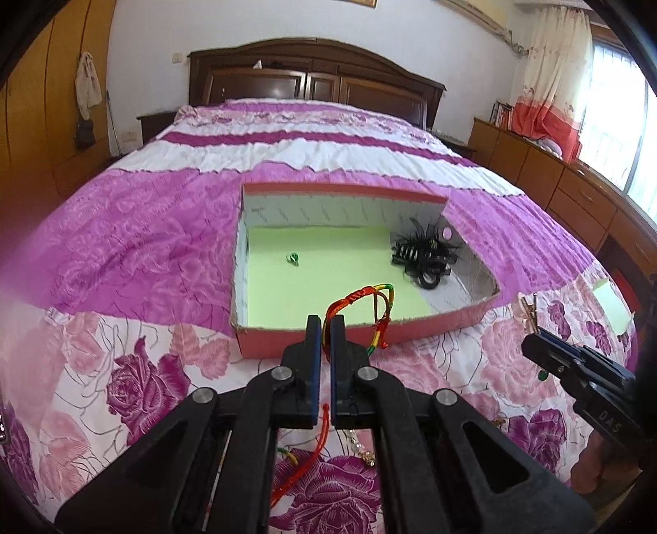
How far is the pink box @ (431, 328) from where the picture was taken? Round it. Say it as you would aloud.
nine inches

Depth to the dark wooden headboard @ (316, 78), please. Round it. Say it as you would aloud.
fifty-nine inches

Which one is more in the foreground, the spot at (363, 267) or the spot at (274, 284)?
the spot at (274, 284)

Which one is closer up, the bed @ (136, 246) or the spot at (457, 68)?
the bed @ (136, 246)

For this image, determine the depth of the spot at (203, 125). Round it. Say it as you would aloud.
thirty-seven inches

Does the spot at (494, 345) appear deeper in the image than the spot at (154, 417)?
yes

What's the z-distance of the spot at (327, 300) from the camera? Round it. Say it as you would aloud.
ten inches

